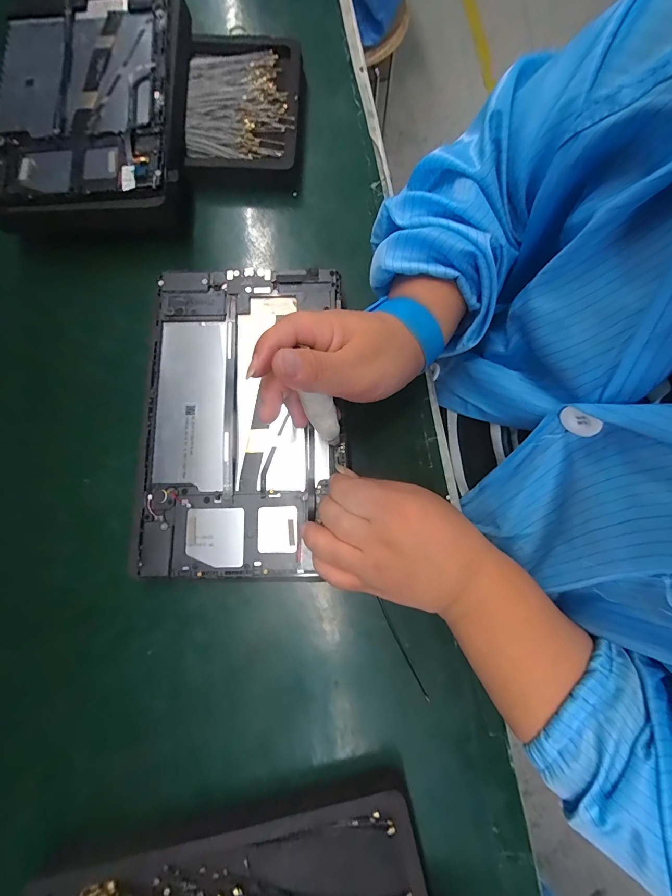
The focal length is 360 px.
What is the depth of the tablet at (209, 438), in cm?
27.4
